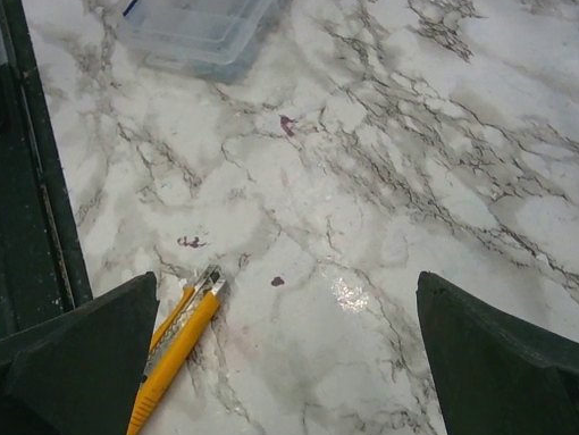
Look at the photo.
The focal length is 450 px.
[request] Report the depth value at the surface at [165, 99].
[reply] 0.448 m
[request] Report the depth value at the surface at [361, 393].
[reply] 0.286 m
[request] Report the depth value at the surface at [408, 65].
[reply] 0.404 m
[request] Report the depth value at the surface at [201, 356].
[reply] 0.320 m
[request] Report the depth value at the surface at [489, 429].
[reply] 0.089 m
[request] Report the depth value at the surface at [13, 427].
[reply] 0.078 m
